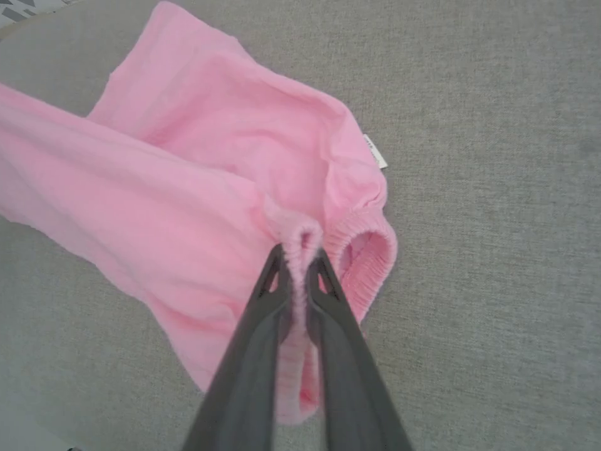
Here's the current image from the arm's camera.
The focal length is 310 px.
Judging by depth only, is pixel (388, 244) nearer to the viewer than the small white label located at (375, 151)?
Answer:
Yes
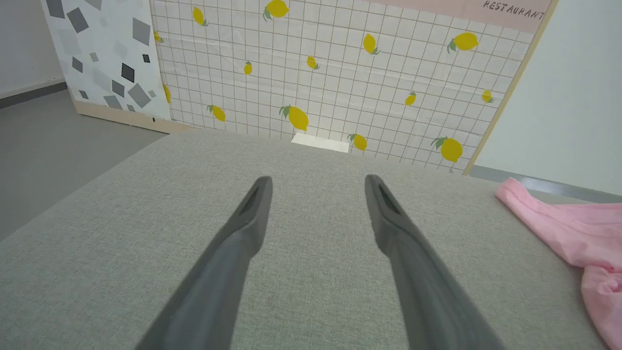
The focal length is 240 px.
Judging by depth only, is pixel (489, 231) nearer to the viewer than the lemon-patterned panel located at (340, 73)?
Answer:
Yes
